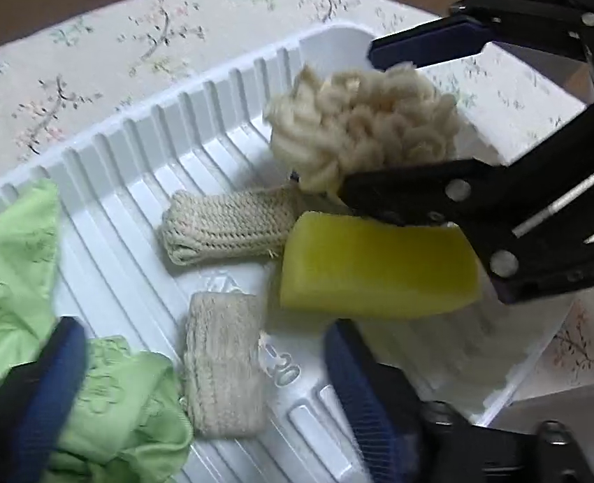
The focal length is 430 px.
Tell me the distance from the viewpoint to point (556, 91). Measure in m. It's about 0.297m away.
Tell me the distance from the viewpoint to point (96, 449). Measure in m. It's about 0.101m away.
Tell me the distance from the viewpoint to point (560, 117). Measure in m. It's about 0.282m away.
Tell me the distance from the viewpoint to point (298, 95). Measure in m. It's about 0.159m away.
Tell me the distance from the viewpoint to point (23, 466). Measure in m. It's about 0.056m away.
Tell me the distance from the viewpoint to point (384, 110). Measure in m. It's about 0.157m away.
